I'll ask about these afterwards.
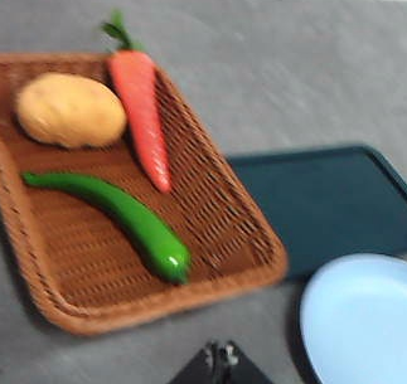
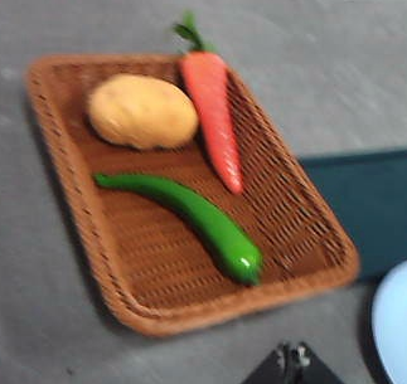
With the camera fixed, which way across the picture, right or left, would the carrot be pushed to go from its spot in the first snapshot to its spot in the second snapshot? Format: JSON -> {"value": "right"}
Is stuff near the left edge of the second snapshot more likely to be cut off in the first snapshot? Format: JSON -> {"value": "yes"}
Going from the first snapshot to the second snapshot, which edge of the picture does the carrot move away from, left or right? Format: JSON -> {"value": "left"}
